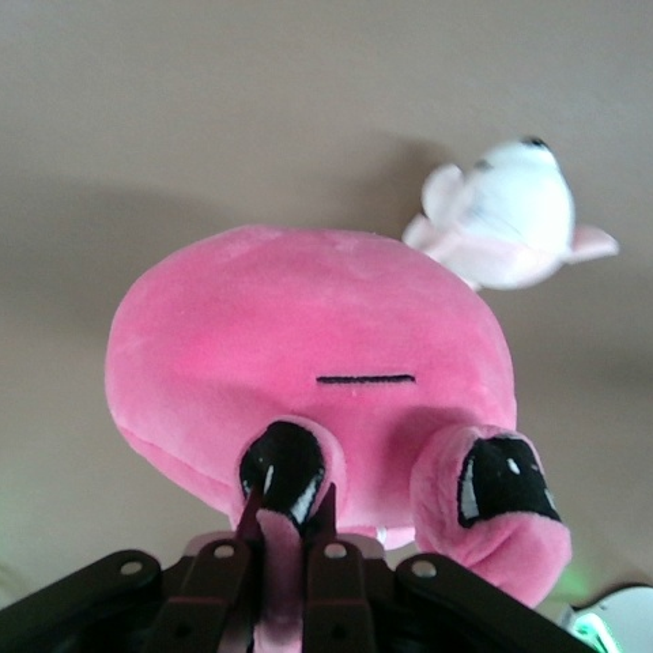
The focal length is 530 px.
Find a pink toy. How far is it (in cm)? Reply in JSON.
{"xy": [291, 361], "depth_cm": 18.8}
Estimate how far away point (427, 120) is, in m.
0.49
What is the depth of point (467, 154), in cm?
51.1
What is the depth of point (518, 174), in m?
0.38
